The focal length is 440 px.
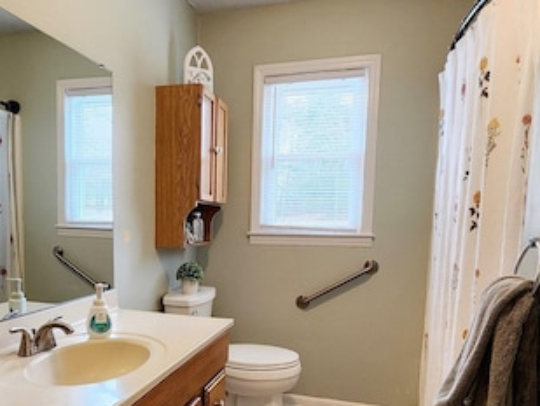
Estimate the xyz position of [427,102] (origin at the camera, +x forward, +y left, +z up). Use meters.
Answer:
(2.75, -0.86, 0.53)

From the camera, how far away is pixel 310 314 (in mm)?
2789

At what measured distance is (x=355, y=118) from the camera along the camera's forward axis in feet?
9.34

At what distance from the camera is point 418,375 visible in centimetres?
264

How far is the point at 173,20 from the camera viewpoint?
2674 mm

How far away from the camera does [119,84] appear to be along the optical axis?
2.07 m

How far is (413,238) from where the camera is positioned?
8.88 ft

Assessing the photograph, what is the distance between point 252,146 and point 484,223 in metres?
1.54

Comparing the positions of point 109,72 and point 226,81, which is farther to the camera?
point 226,81

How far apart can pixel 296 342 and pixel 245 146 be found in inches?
51.3

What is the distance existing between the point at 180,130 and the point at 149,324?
113cm

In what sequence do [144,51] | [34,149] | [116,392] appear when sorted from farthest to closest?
1. [144,51]
2. [34,149]
3. [116,392]

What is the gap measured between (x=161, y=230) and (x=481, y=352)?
176cm

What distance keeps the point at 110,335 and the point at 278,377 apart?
110 cm

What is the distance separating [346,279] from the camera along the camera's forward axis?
2.74 meters

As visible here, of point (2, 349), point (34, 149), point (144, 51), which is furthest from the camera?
point (144, 51)

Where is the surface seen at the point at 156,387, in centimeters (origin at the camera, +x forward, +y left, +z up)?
(111, 31, -50)

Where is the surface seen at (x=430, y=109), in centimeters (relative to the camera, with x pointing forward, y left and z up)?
(274, -88, 49)

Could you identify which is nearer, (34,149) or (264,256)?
(34,149)

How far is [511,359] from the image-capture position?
95 cm

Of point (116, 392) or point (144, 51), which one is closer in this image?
point (116, 392)

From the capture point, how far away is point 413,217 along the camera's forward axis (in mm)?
2717

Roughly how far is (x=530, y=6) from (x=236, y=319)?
212 cm
